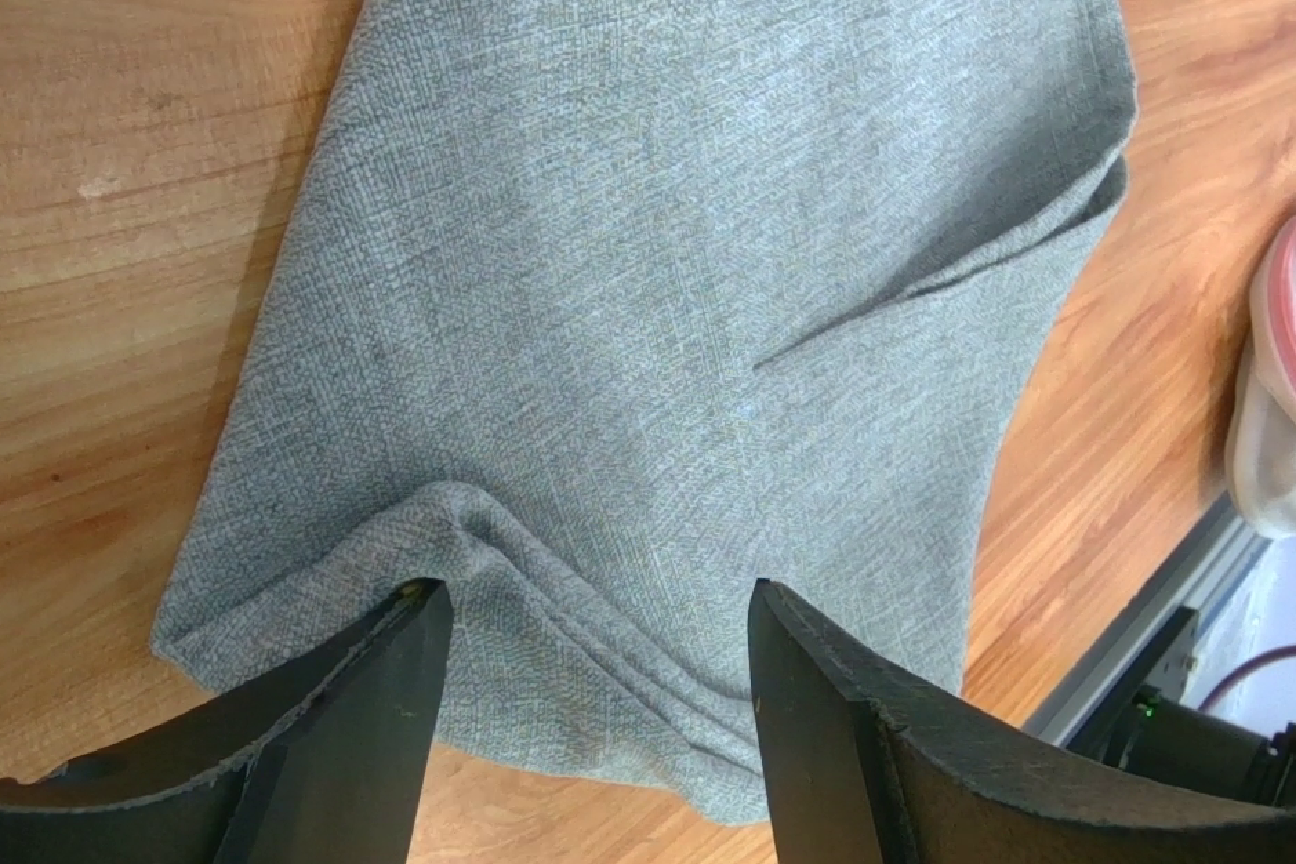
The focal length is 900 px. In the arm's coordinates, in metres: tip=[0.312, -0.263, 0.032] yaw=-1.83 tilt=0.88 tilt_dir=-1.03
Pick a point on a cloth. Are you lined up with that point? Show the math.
Cloth: pixel (700, 216)
Going straight down, the gripper lands at: (513, 565)
Error right in the image ≈ 0.051 m
Error up in the image ≈ 0.062 m
Image right, in the arm's axes = (cos(yaw), sin(yaw)) = (cos(-1.83), sin(-1.83)) = (-0.256, -0.967)
Image up, in the arm's axes = (-sin(yaw), cos(yaw)) = (0.967, -0.256)
Move = error right × image right + error up × image up = 0.051 × (-0.256, -0.967) + 0.062 × (0.967, -0.256) = (0.047, -0.065) m
New position = tip + move = (0.312, -0.263) + (0.047, -0.065) = (0.359, -0.328) m
Distance to move = √(0.047² + (-0.065)²) = 0.080 m
Lined up (within 0.02 m)? 0.080 ≥ 0.02, so no
